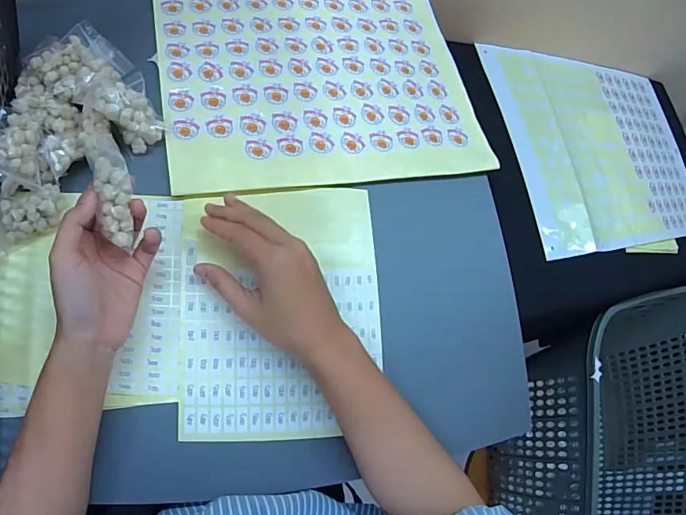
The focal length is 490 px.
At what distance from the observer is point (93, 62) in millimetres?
355

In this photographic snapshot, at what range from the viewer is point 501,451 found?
85.2cm

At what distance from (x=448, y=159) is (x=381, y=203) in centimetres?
9.3

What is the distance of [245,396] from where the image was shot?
36.2 cm

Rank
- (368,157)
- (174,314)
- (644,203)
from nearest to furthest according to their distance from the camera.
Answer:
(174,314), (368,157), (644,203)

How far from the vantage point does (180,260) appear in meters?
0.373

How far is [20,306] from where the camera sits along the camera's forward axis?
31.9cm

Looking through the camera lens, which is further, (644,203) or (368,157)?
(644,203)

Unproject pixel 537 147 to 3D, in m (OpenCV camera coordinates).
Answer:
(0.278, -0.141, 0.629)

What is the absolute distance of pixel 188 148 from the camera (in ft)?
1.301

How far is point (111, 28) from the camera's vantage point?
412mm

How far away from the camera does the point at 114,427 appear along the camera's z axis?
1.058 ft

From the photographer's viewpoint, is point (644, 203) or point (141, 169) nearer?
point (141, 169)

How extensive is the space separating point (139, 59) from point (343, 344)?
322 mm

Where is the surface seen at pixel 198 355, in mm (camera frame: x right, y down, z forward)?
(-108, 76, 357)

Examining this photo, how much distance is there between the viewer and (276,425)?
0.362m

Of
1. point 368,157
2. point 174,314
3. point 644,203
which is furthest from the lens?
point 644,203

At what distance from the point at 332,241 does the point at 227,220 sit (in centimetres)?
10.1

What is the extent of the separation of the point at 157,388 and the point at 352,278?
0.593 feet

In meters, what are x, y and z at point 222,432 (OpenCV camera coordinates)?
(-0.085, 0.134, 0.347)

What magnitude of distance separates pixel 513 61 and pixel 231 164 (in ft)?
1.648

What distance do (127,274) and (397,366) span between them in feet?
0.764
